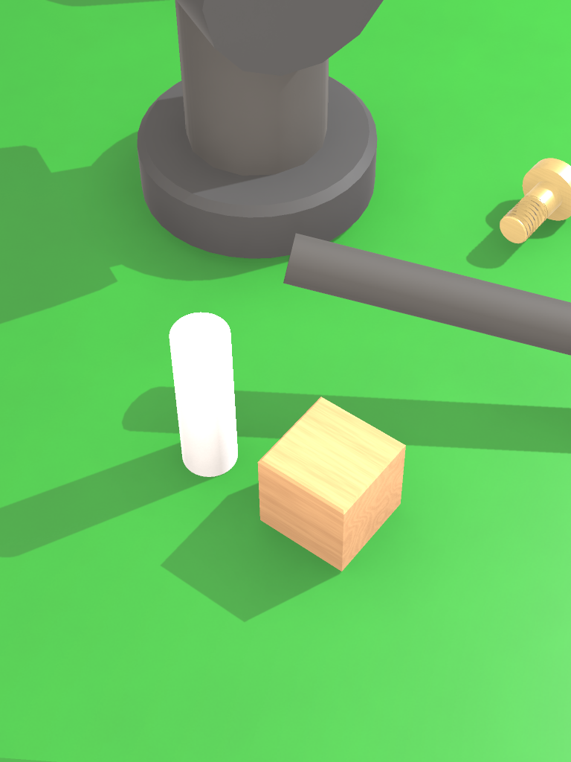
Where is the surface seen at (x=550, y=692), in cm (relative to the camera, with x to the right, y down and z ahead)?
(10.1, 11.8, 52.6)

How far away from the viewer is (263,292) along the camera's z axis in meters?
0.664

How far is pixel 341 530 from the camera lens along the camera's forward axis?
53.9cm

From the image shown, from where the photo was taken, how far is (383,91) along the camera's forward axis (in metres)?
0.763

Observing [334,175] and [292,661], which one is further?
[334,175]

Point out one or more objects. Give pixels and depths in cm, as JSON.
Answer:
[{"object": "bolt", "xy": [540, 200], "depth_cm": 67.1}, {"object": "cylinder", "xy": [204, 393], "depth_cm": 55.0}]

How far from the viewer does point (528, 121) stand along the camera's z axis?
0.745 m

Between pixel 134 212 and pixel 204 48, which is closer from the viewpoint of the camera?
pixel 204 48

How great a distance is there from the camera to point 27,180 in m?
0.718

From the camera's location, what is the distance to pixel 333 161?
672 millimetres

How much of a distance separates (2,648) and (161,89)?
1.153 feet

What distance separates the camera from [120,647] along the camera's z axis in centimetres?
54.0

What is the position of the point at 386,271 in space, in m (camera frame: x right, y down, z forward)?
(0.042, -0.045, 0.577)

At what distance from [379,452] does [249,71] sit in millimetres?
176

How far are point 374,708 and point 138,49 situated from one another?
42.9 centimetres

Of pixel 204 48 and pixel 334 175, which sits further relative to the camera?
pixel 334 175

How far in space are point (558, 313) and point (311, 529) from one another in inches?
5.45

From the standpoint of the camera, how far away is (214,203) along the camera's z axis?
655 millimetres
